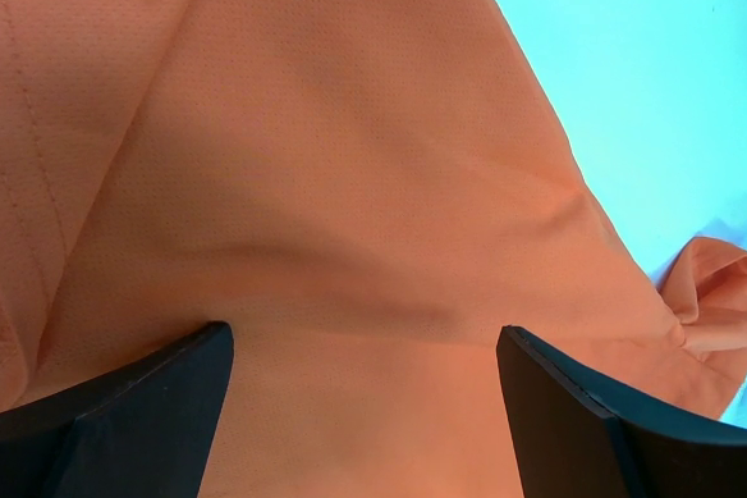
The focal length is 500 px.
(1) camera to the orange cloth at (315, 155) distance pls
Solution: It's 0.146 metres away.
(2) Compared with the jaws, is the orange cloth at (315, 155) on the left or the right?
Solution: Left, I think.
